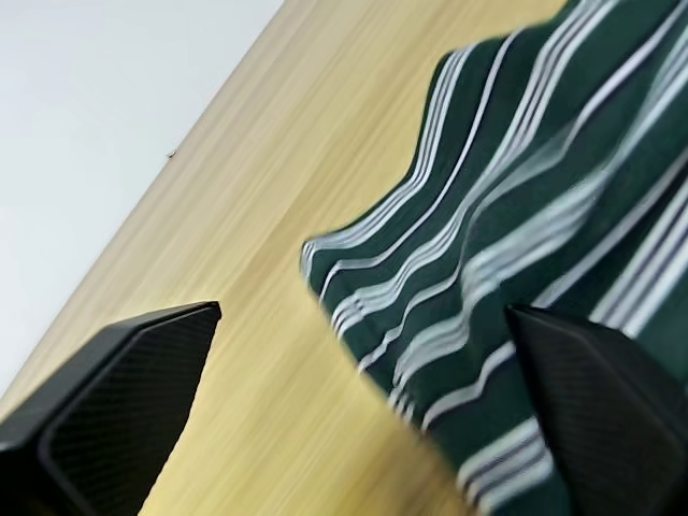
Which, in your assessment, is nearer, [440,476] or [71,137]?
[440,476]

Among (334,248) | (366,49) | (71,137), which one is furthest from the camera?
(71,137)

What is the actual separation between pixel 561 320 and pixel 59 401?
0.091m

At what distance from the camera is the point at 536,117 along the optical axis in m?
0.125

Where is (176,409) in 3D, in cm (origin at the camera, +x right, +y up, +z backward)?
(-4.0, -3.0, -7.6)

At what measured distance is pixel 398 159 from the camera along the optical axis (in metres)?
0.181

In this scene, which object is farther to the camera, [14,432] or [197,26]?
[197,26]

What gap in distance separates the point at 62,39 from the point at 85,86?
58 millimetres

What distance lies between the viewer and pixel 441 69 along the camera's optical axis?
0.520 feet

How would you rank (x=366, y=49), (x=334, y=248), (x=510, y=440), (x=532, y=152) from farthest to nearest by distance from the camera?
(x=366, y=49) → (x=334, y=248) → (x=532, y=152) → (x=510, y=440)

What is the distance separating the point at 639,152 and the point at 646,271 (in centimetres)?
3.9

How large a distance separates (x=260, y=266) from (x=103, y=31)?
0.486 meters

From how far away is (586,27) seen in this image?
124 millimetres

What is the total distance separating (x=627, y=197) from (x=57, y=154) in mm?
652

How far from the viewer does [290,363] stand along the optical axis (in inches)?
6.14

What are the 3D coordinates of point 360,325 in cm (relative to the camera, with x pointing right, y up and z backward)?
(0.5, -2.0, -13.9)

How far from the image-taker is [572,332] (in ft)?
0.207

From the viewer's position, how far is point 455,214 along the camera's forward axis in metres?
0.135

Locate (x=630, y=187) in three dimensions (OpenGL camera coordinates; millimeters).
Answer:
(82, 27, -94)

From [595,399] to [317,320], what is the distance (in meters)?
0.116

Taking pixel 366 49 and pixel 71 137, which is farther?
pixel 71 137

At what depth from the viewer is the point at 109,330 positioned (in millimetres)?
65

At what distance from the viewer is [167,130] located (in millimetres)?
531
